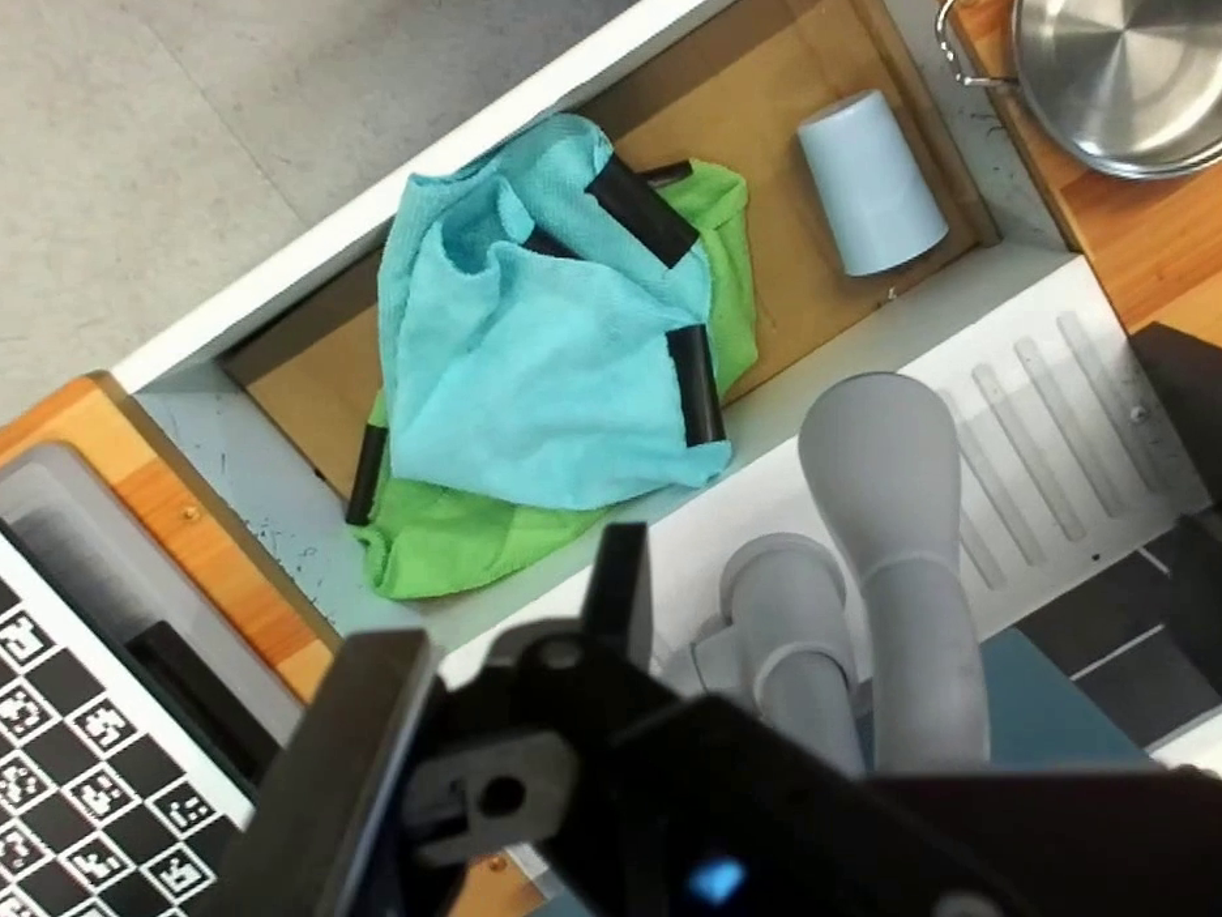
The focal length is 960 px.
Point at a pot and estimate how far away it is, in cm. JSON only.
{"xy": [1161, 59], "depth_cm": 32.0}
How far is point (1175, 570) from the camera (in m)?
0.16
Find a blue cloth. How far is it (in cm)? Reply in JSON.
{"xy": [528, 372], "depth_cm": 39.5}
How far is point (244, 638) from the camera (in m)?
0.38
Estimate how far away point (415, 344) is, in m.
0.40
